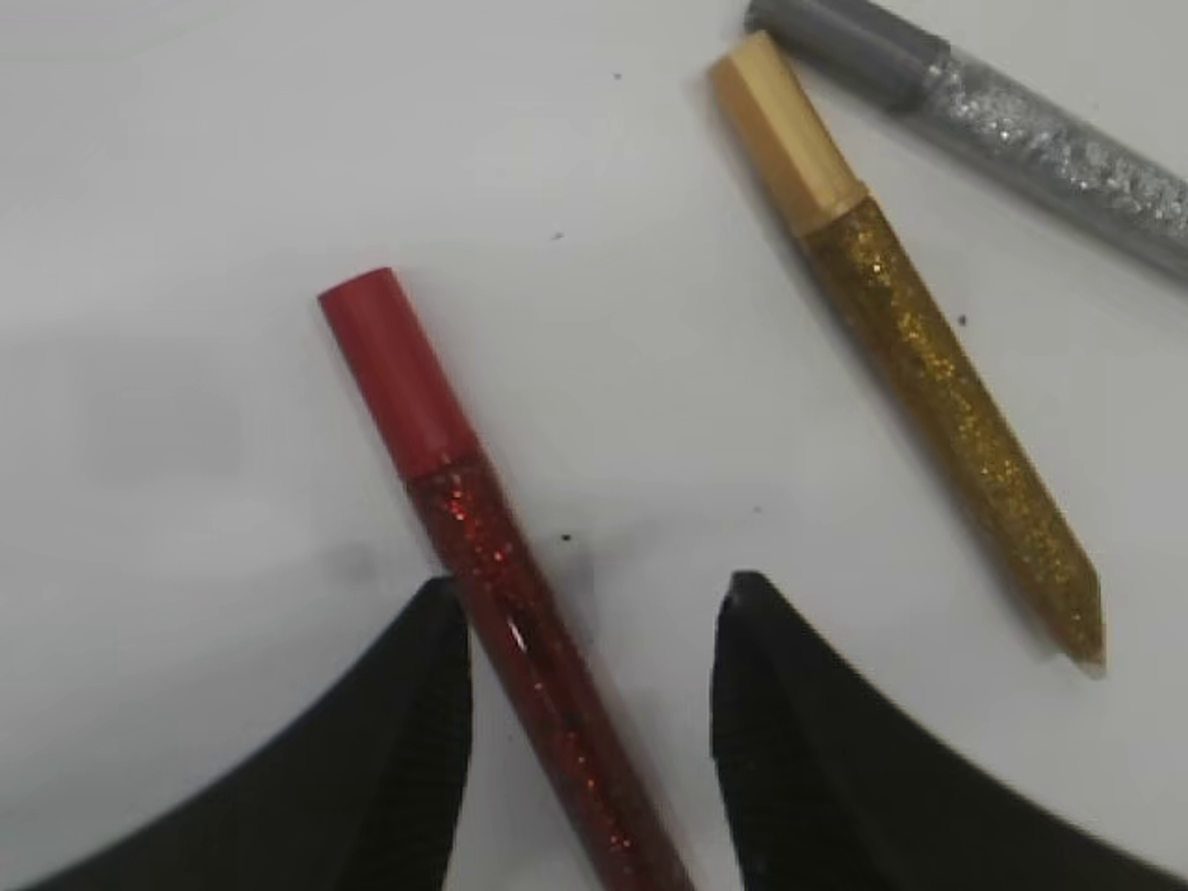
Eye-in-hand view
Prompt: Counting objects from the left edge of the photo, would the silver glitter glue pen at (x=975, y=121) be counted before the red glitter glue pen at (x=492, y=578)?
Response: no

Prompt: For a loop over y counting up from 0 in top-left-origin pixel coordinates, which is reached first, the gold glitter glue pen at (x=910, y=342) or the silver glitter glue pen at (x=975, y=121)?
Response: the silver glitter glue pen

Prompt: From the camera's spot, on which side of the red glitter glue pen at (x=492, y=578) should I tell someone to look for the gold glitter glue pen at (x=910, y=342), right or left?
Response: right

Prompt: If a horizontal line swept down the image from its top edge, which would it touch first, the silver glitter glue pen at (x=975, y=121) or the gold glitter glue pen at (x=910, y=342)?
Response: the silver glitter glue pen

